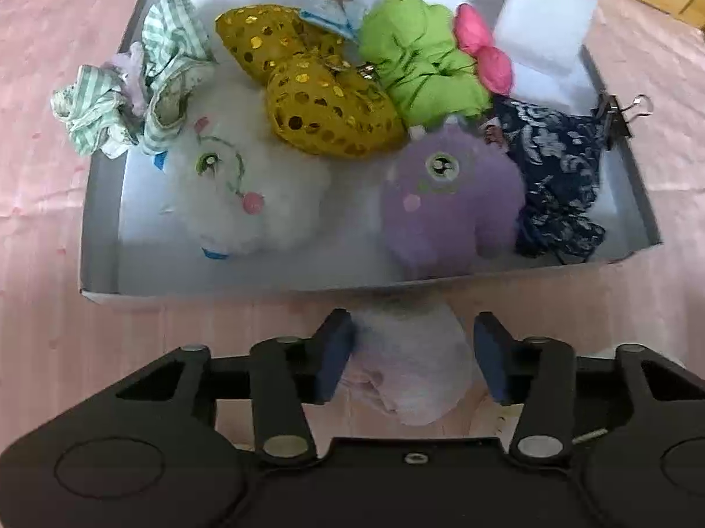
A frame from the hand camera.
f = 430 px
* **the shallow white cardboard box observed depth (mm):** 177
* **width of the fluffy purple plush toy in scene (mm):** 72
